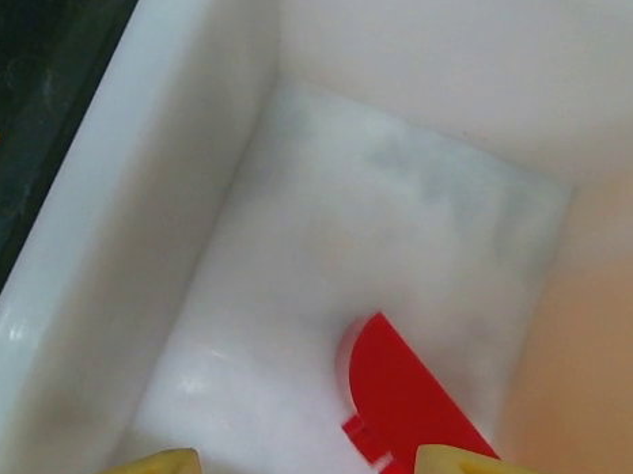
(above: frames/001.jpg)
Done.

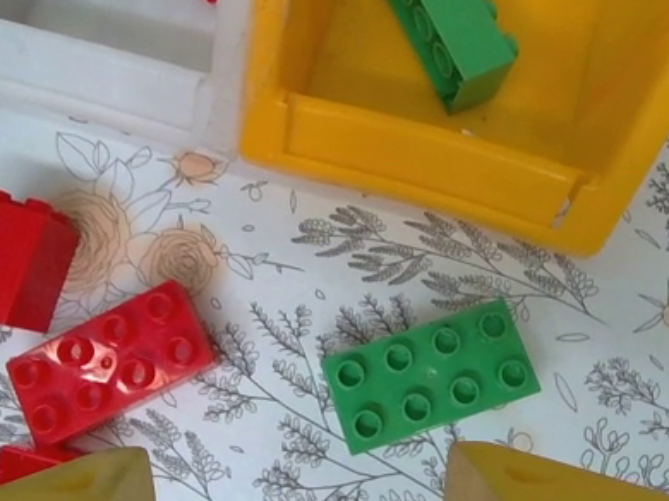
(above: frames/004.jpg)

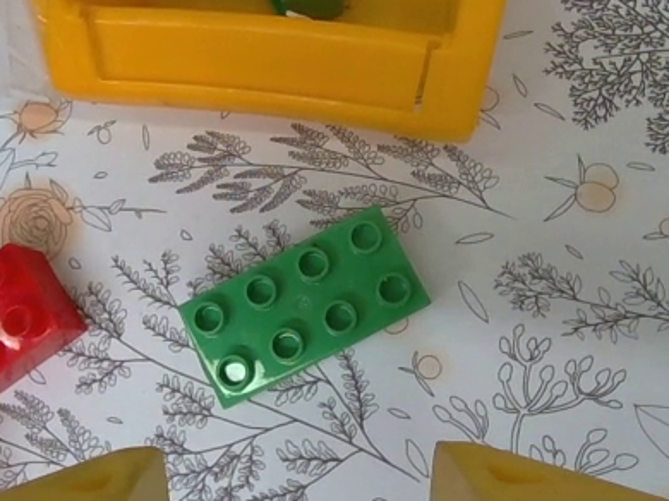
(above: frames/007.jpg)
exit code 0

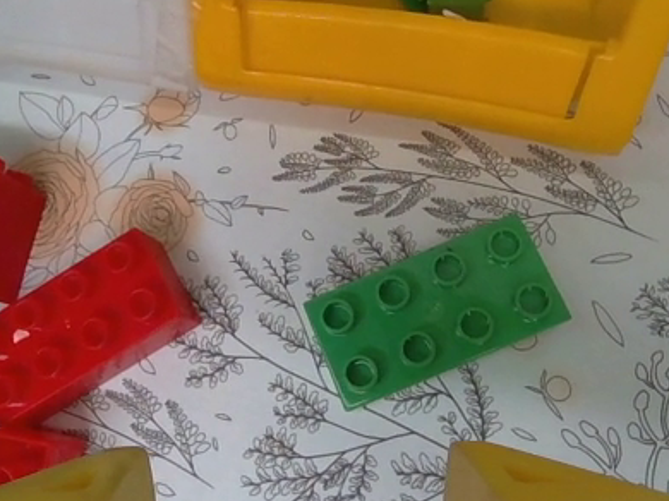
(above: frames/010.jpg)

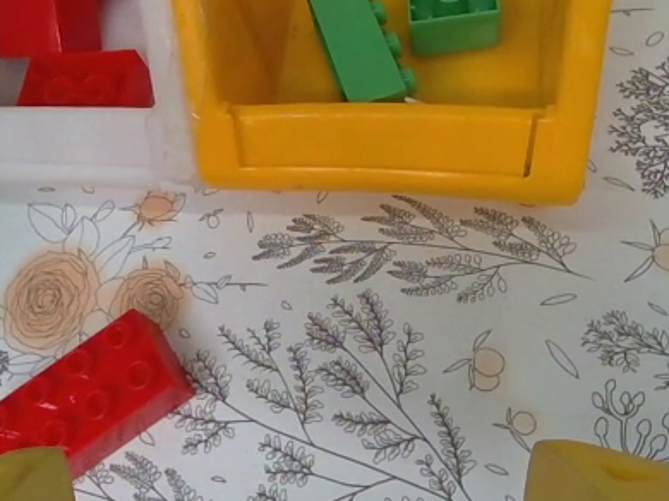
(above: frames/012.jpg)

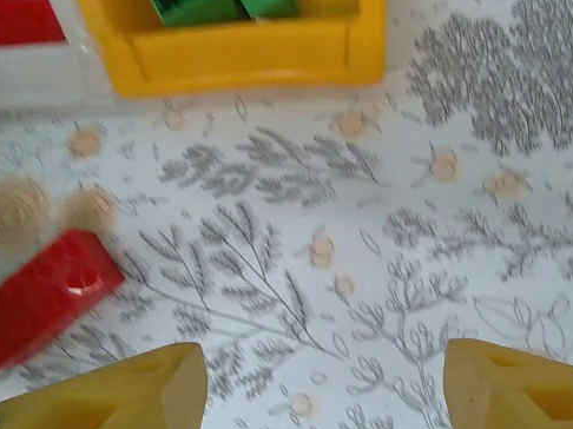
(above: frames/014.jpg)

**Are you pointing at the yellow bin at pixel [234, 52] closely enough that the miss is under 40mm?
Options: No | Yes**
No

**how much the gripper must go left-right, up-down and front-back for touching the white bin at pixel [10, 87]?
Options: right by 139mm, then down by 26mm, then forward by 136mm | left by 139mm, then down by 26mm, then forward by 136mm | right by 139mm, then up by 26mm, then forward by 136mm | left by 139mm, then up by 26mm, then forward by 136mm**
left by 139mm, then up by 26mm, then forward by 136mm

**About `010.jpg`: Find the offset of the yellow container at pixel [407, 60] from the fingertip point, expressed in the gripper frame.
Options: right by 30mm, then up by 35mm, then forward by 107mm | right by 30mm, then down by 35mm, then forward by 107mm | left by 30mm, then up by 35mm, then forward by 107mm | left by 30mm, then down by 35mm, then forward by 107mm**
right by 30mm, then up by 35mm, then forward by 107mm

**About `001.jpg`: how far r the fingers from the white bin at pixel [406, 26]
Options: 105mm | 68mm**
105mm

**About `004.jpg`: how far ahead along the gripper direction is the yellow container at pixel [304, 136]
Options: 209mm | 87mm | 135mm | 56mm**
135mm

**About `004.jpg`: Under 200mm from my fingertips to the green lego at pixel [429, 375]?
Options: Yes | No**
Yes

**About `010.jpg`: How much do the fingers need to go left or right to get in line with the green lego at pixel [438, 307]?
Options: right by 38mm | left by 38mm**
right by 38mm

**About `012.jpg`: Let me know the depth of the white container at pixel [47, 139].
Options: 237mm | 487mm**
237mm

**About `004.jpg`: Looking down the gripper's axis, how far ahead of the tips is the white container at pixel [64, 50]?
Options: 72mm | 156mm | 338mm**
156mm

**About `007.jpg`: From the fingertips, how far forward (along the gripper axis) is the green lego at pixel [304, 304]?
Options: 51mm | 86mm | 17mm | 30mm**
86mm

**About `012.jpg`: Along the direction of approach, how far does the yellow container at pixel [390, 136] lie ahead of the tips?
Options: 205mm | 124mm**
124mm

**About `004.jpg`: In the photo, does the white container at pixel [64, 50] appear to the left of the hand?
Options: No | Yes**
Yes

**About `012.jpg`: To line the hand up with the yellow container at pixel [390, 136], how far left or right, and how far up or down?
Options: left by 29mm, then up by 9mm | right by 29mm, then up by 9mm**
right by 29mm, then up by 9mm

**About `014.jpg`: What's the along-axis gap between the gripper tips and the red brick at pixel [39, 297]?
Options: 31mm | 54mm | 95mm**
95mm

